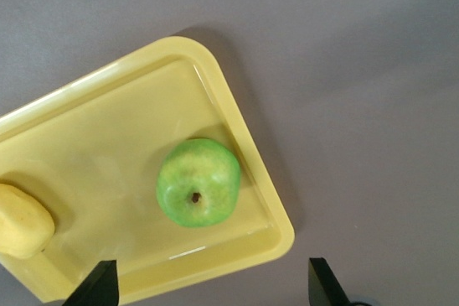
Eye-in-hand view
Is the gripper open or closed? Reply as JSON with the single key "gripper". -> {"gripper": "open"}
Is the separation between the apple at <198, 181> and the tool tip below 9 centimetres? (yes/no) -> No
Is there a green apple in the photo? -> Yes, there is a green apple in the photo.
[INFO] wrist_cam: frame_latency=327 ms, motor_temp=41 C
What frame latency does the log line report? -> The log line reports a frame latency of 327 ms.
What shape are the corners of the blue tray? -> The tray is yellow, not blue, and its corners are rounded.
